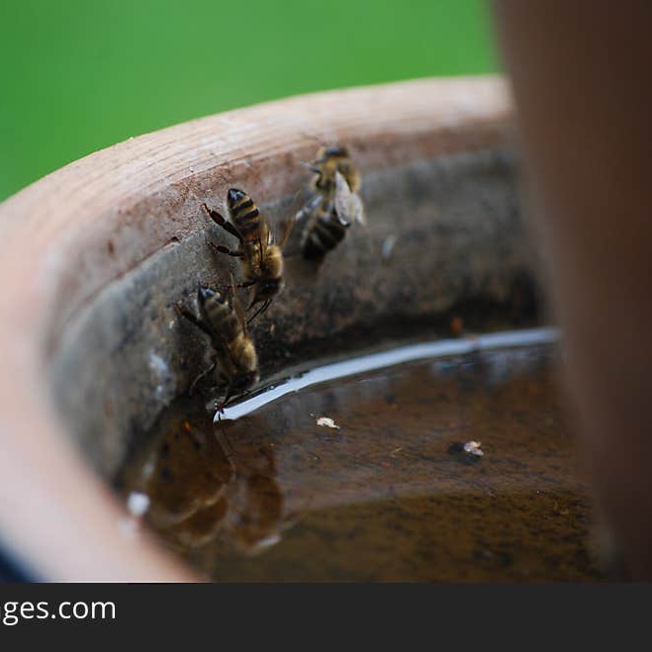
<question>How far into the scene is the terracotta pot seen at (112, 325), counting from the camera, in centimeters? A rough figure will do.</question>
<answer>It's about 15 centimeters away.</answer>
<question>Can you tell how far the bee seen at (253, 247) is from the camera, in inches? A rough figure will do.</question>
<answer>7 inches from the camera.</answer>
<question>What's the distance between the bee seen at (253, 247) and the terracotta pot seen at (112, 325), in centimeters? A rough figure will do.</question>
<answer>Roughly 3 centimeters.</answer>
